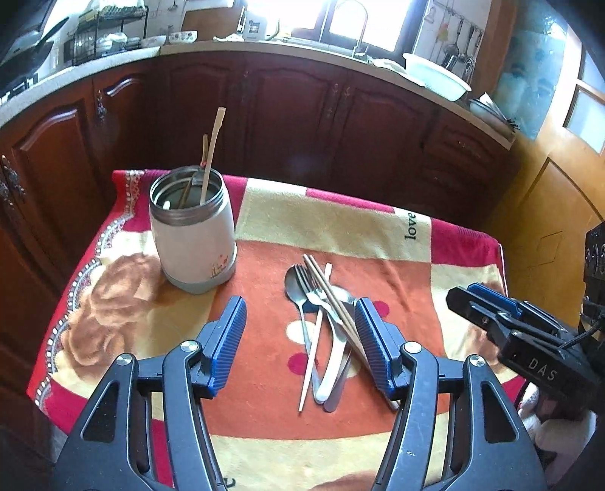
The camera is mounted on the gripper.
Q: how far away is the spot at x=334, y=314 from the camera in this shot
In inches, please.
A: about 10.9 inches
Q: Estimate the real-world distance between the spot at x=225, y=289 and the spot at x=101, y=245. In inches, please.
A: about 9.4 inches
Q: Give me the depth of the spot at x=101, y=245. In inches, please.
A: about 11.1 inches
Q: farther from camera: the spot at x=486, y=290 than the spot at x=147, y=230?
A: no
